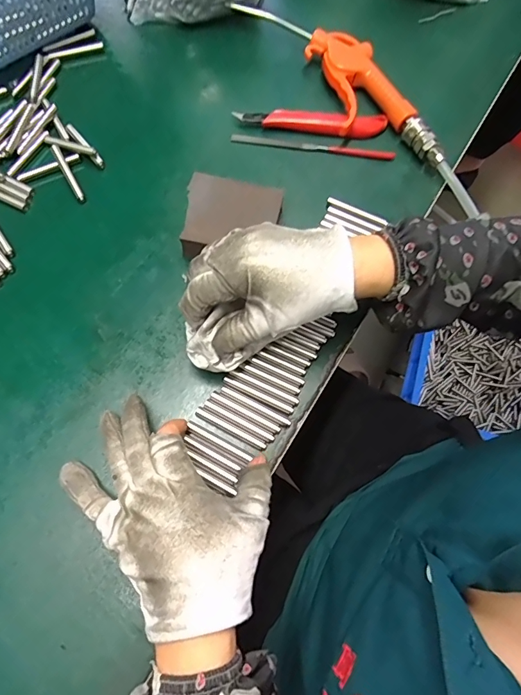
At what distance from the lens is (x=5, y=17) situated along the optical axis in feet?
1.417

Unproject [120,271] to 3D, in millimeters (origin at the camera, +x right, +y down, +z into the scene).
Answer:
(-121, -65, 351)

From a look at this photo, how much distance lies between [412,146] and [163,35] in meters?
0.308

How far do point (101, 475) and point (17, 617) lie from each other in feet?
0.326

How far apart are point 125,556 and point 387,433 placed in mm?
277

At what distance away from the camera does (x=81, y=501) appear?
0.912ft

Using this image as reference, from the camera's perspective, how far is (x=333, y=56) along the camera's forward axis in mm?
410

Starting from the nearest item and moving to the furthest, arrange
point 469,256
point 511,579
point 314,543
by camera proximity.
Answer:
point 511,579 < point 469,256 < point 314,543

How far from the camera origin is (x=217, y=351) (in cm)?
28.4

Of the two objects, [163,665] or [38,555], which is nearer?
[163,665]

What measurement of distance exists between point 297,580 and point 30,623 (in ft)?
0.731

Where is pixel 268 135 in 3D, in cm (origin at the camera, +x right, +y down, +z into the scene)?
(0.8, -20.7, 40.0)

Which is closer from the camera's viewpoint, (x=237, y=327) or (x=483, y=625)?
(x=483, y=625)

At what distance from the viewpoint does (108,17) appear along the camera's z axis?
1.480 feet

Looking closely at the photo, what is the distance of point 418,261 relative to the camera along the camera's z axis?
0.829 feet

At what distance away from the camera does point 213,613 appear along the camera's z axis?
22.4 cm

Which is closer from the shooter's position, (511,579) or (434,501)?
(511,579)

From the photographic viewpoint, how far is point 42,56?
0.412 meters

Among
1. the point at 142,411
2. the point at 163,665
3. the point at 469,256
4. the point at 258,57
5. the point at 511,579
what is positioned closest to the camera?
the point at 511,579

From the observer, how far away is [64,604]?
10.59 inches

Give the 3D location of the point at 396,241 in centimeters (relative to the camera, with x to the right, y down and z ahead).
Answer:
(8.7, -6.8, 26.3)

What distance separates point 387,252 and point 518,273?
85mm

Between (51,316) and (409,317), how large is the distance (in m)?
0.277
